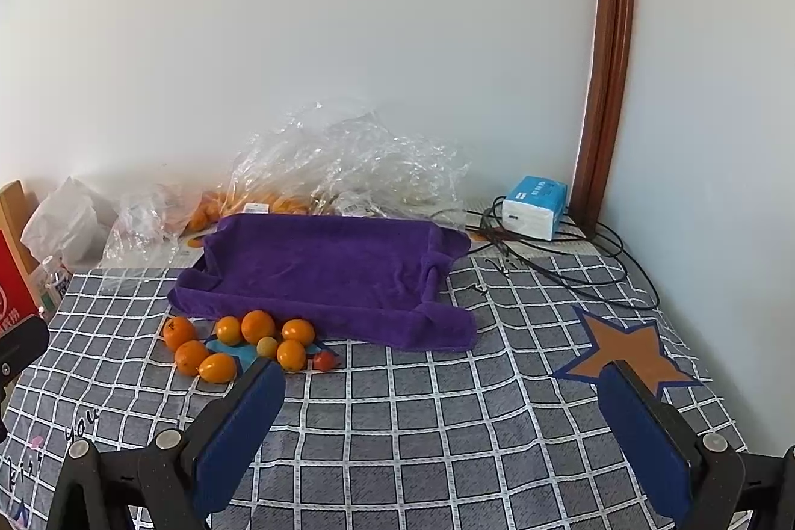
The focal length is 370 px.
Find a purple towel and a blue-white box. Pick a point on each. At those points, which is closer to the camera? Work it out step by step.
Purple towel: pixel (365, 278), depth: about 48.2 cm
Blue-white box: pixel (532, 210), depth: about 58.6 cm
Comparison: 48.2 < 58.6
Closer: purple towel
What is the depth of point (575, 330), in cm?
42.1
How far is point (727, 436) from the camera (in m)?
0.285
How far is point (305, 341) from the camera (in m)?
0.370
